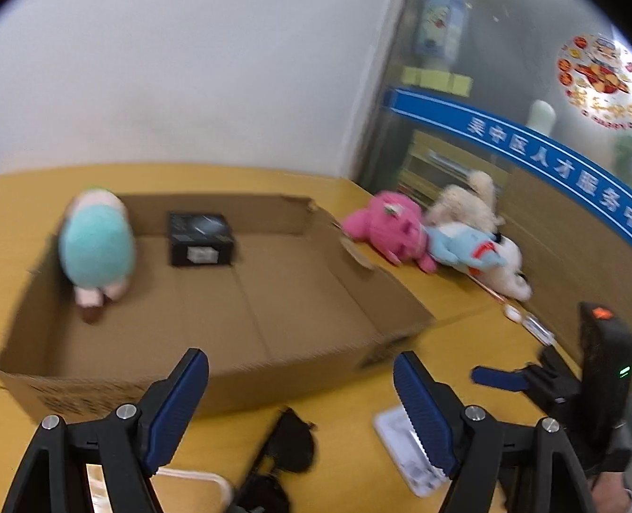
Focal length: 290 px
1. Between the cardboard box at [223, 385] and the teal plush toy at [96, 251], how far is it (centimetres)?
20.1
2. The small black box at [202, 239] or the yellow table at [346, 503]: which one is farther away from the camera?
small black box
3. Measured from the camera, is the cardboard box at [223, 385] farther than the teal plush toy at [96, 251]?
Nope
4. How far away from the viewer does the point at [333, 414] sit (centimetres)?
27.1
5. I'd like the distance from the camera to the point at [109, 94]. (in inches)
23.3
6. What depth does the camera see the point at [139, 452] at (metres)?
0.050
